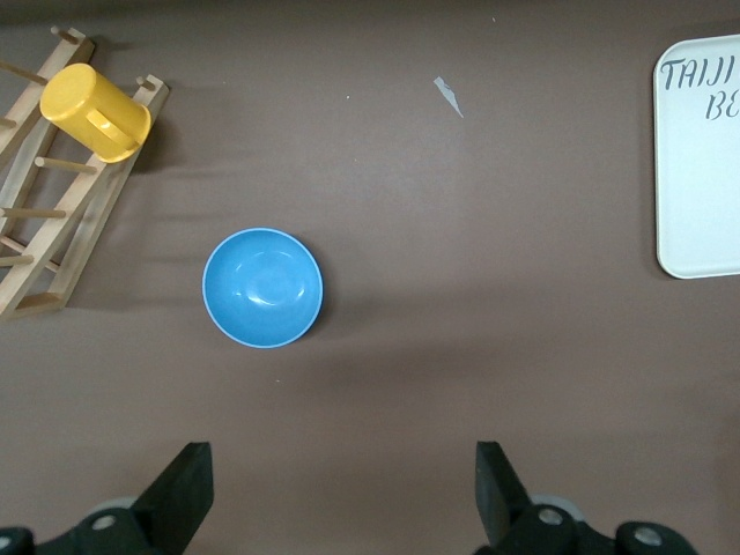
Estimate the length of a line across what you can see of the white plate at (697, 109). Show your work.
Actual size: about 26.6 cm
Edge pixels: (696, 39), (696, 276)
Size in the image = 276 - 39 = 237 px
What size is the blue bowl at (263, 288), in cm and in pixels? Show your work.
Actual size: about 13.1 cm
Edge pixels: (202, 287), (322, 287)
Size in the image = 322 - 202 = 120 px
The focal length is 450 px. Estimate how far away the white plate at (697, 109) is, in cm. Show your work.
Distance from the camera = focal length * actual size / size in the image = 450 * 26.6 / 237 = 50.5 cm
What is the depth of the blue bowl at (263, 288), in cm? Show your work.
Distance from the camera = focal length * actual size / size in the image = 450 * 13.1 / 120 = 49.1 cm
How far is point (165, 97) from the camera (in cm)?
51.9
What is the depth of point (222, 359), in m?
0.559
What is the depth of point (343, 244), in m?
0.537
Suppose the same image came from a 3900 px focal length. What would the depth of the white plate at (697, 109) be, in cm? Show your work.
Distance from the camera = focal length * actual size / size in the image = 3900 * 26.6 / 237 = 437.7 cm
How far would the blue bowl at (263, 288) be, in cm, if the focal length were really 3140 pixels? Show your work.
Distance from the camera = focal length * actual size / size in the image = 3140 * 13.1 / 120 = 342.8 cm
